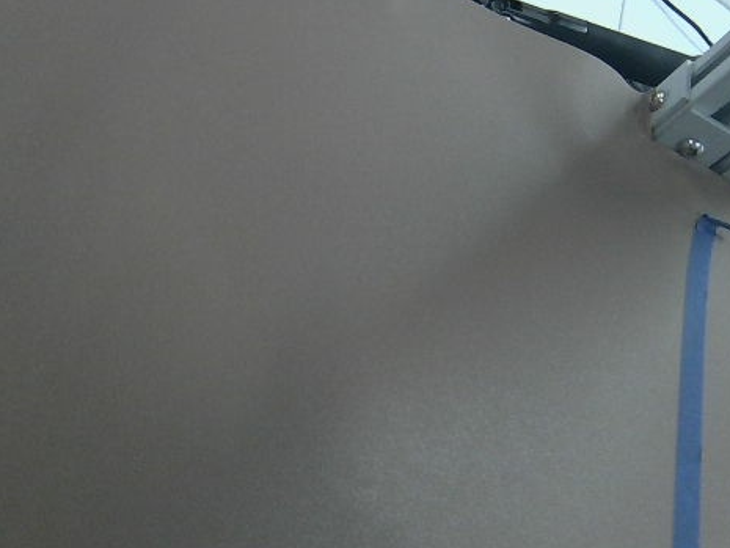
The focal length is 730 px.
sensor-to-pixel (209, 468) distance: 7.6 inches.
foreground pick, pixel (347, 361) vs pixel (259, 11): Pixel (347, 361).
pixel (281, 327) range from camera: 8.7 inches.
